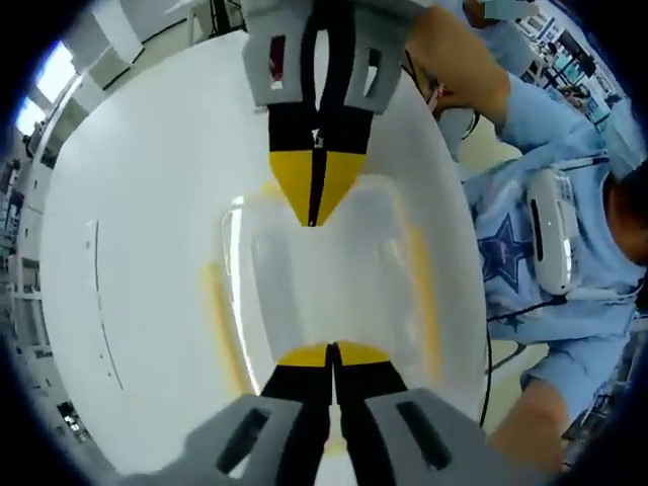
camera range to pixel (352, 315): 193 mm
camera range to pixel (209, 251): 196 mm
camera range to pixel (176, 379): 168 mm
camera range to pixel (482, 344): 191 mm
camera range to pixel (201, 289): 189 mm
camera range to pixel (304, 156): 90 mm
